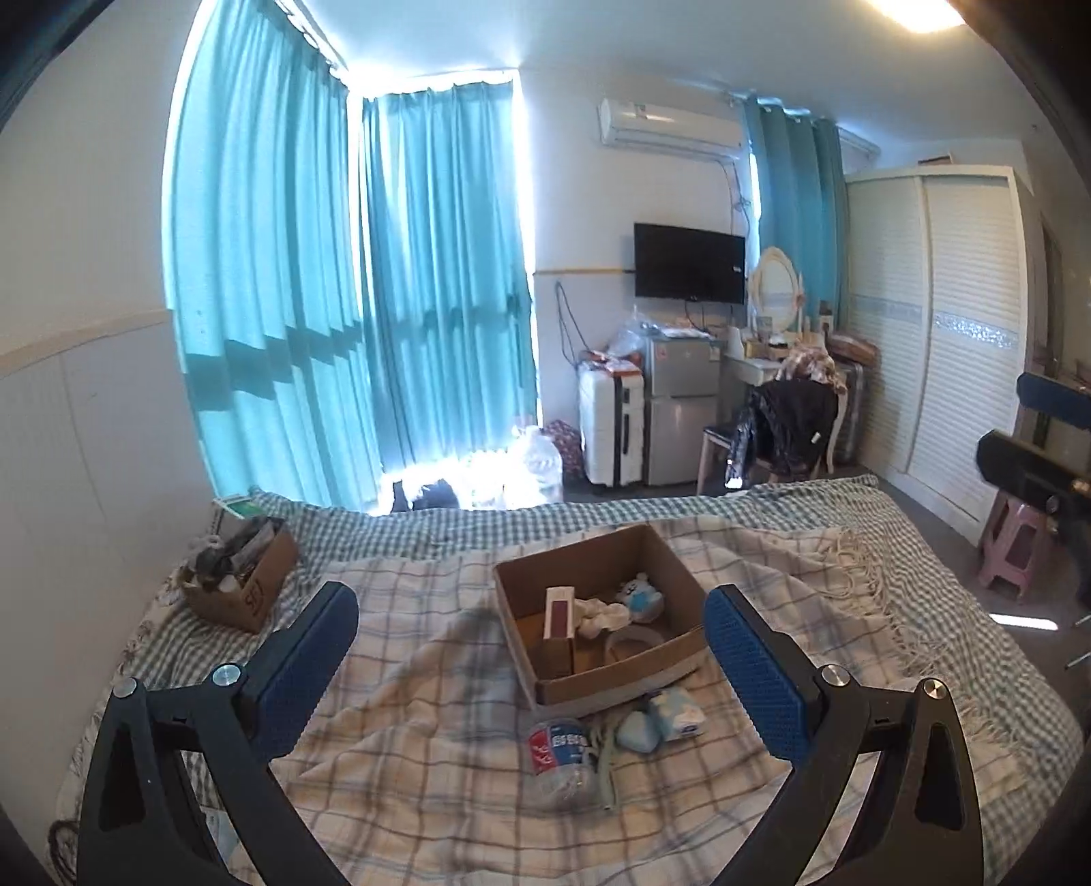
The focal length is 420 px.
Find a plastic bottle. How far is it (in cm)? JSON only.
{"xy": [536, 469], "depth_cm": 186.9}
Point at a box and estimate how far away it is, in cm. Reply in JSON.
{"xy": [600, 564], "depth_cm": 55.0}
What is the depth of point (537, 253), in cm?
207.1
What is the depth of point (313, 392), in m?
1.449
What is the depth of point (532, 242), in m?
2.046
